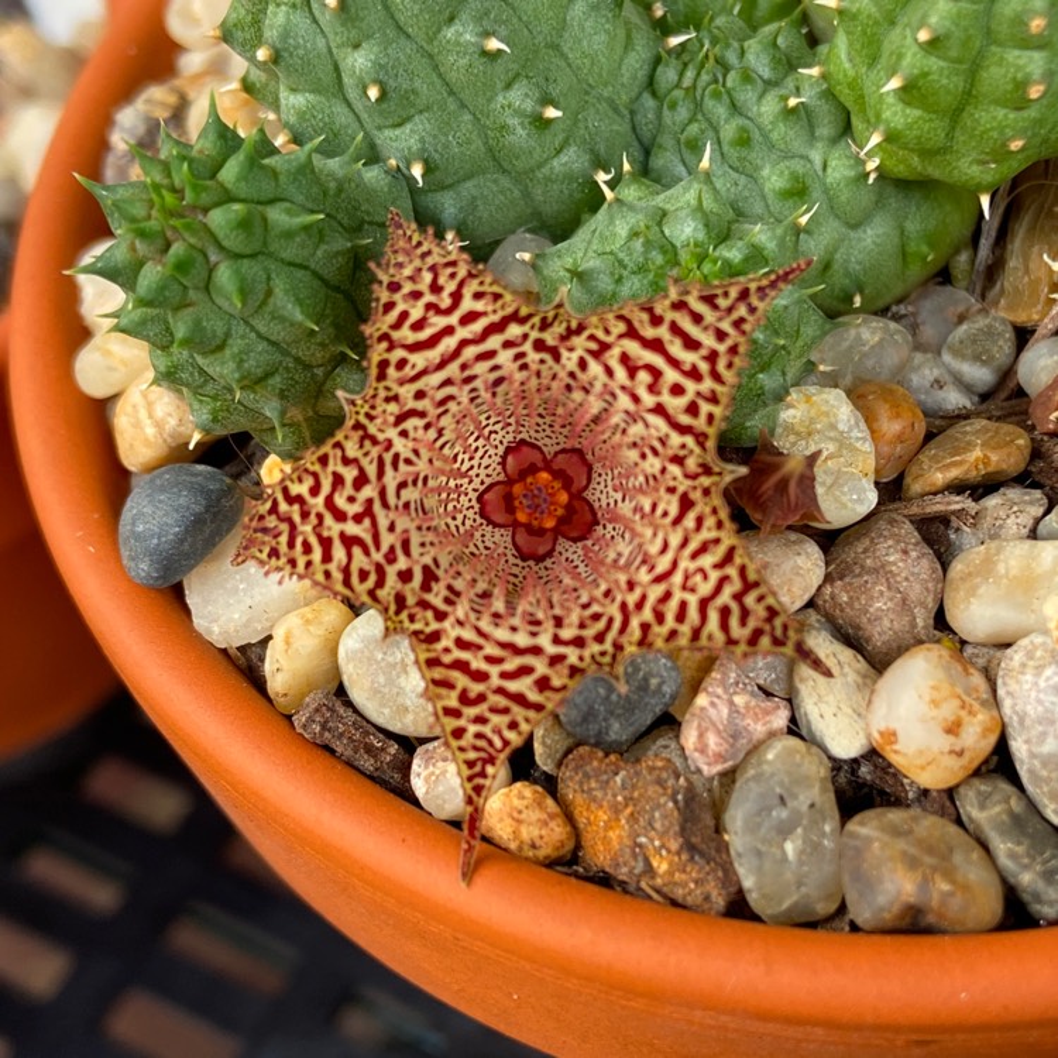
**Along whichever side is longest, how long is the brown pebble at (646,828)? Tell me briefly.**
Best guess, 18 millimeters.

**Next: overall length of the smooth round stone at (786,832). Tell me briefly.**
I'd say 15 millimeters.

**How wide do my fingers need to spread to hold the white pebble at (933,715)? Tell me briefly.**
12 millimeters

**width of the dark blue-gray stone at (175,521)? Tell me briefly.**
It measures about 9 millimeters.

